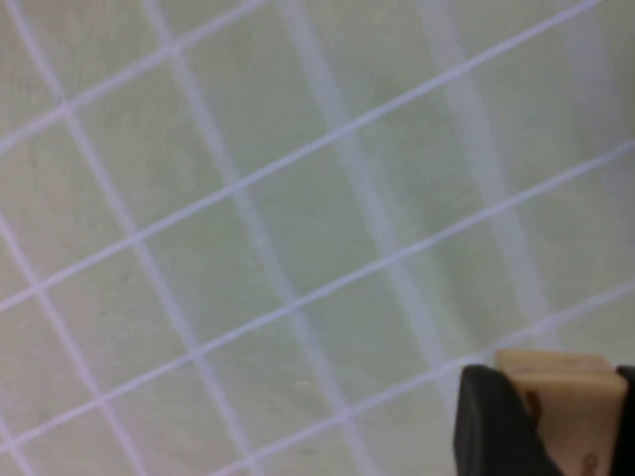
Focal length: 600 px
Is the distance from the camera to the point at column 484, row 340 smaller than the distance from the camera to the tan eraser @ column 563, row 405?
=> No.
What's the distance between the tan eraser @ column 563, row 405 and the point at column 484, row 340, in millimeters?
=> 125
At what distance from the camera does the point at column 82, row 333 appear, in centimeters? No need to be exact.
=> 22
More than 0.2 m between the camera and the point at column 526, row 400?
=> No.
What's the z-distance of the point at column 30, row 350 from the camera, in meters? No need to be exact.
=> 0.22
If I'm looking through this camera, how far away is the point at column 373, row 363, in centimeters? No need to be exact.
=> 23
